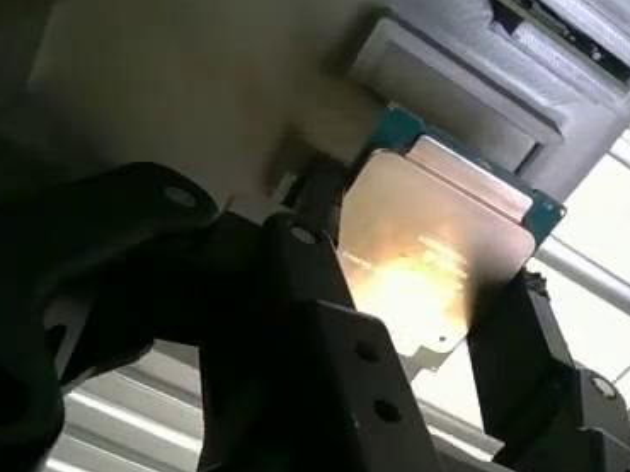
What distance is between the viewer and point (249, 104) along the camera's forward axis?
0.189 meters

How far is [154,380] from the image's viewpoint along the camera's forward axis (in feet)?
0.818

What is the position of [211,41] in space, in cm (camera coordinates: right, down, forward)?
(-2.6, -5.0, 18.2)

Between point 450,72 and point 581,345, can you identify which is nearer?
point 450,72

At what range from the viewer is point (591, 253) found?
0.208 m

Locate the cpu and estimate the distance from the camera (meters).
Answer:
(441, 227), 0.140 meters

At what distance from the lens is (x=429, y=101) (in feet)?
0.570

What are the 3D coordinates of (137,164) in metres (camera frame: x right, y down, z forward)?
(-0.028, -0.011, 0.113)

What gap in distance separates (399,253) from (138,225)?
0.059 metres

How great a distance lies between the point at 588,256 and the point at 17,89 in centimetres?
17.4

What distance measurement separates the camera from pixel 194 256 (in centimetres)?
11.1

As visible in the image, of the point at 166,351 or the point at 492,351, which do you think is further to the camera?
the point at 166,351

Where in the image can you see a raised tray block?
(458,86)

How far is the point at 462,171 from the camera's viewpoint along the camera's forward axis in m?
0.136

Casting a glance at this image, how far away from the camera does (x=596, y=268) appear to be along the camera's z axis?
21.1cm

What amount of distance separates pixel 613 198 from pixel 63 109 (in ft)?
0.530

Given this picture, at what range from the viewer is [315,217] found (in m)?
0.123

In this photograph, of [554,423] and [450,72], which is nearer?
[554,423]

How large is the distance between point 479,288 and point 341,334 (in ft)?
0.222
